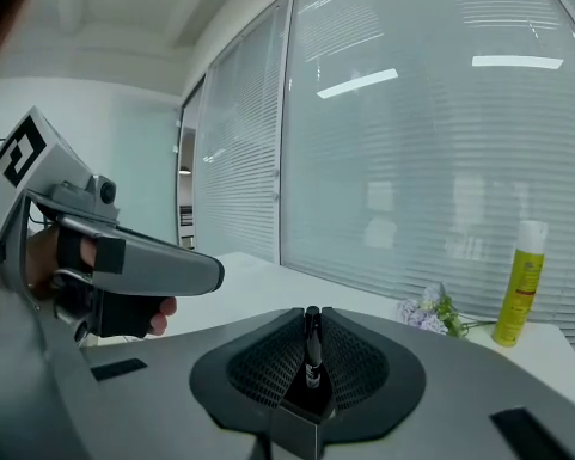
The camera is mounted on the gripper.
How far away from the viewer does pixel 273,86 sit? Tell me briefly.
That's 69.1 centimetres.

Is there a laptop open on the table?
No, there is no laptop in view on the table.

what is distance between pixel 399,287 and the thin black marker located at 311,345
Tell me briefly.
They're about 43.0 centimetres apart.

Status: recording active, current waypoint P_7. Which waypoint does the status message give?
P_7

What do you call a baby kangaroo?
A joey

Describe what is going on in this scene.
A gripper in the foreground has a slim, dark, shiny object between its fingers, and a hand holds another grey gripper-like device on the left. Behind them, a yellow can with a white cap and some pale purple flowers are on a white table. Large glass panels with blinds fill the background.

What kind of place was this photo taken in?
It looks like an indoor workspace with a white table beside glass panels and blinds.

